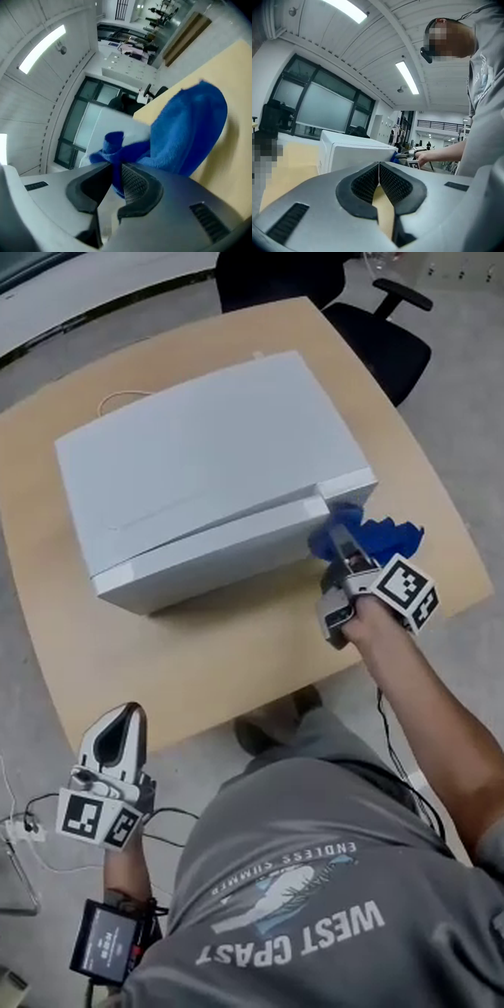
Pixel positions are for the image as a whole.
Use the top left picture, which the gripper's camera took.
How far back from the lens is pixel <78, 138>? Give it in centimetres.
Close to 226.7cm.
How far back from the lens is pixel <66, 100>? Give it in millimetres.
About 1947mm from the camera.
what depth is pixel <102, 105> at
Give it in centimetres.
That's 258.9cm.
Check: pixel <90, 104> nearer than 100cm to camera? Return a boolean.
False
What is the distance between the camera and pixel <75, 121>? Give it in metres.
Roughly 2.336m.
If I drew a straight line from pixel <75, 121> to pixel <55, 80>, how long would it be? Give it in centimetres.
Approximately 150.3cm.
